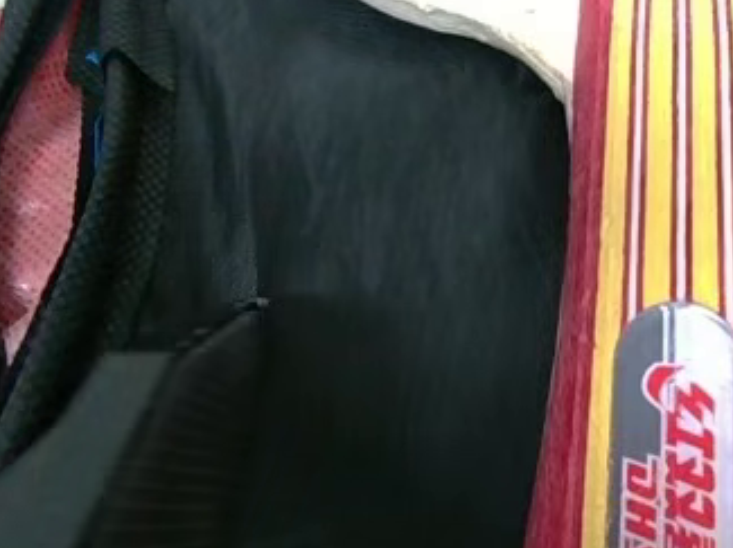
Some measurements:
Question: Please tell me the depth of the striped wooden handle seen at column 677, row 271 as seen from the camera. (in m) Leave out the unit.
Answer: 0.088

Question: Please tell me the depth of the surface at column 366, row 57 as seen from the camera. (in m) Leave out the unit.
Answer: 0.129

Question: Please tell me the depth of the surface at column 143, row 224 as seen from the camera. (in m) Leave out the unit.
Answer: 0.122

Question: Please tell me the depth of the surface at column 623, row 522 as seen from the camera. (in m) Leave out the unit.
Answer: 0.077

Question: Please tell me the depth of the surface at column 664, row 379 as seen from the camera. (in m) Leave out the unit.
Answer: 0.081

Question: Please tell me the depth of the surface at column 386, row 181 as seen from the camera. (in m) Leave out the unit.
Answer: 0.119

